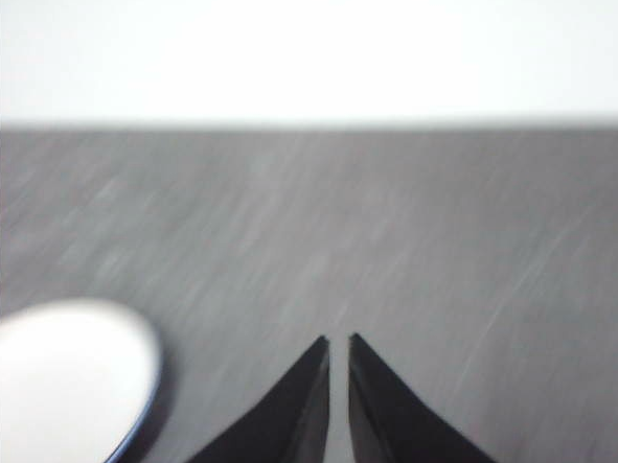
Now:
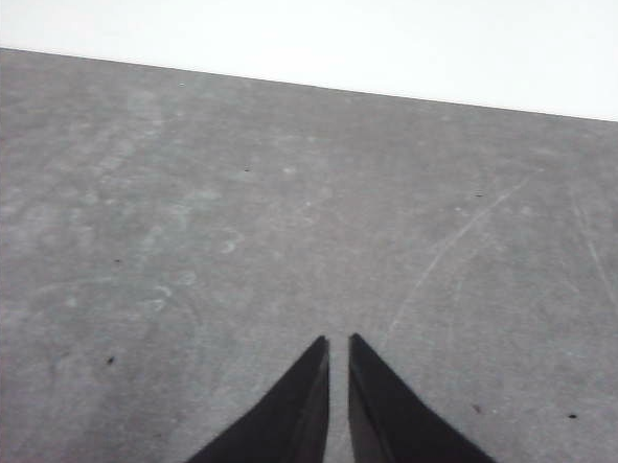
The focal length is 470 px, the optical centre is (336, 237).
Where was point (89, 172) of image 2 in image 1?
[235, 254]
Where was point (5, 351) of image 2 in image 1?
[218, 407]
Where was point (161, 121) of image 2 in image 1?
[275, 194]
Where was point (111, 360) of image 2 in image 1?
hidden
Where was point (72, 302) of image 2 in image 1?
[248, 368]
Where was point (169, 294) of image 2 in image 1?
hidden
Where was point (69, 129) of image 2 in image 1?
[212, 213]
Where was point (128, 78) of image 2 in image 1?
[242, 150]
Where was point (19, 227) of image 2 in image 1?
[202, 309]
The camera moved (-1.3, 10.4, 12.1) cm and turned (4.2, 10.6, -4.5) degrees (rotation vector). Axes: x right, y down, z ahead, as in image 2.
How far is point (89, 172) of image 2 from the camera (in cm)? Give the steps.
Match in image 1: (235, 254)
Lens distortion: small
Without the rotation = (235, 254) rotated by (-4.2, -10.6, 4.5) degrees = (136, 279)
Parallax in y = 279 - 172 = 107 px
Pixels from centre = 279 - 237 = 42 px
Depth = (focal length * move down - pixels from centre * move ahead) / parallax = (470 * 10.4 - 42 * 12.1) / 107 = (4888 - 508.2) / 107 = 4379.8 / 107 = 40.9 cm
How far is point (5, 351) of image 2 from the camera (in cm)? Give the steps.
Match in image 1: (218, 407)
Lens distortion: small
Without the rotation = (218, 407) rotated by (-4.2, -10.6, 4.5) degrees = (98, 447)
Parallax in y = 447 - 351 = 96 px
Pixels from centre = 447 - 237 = 210 px
Depth = (focal length * move down - pixels from centre * move ahead) / parallax = (470 * 10.4 - 210 * 12.1) / 96 = (4888 - 2541) / 96 = 2347 / 96 = 24.4 cm
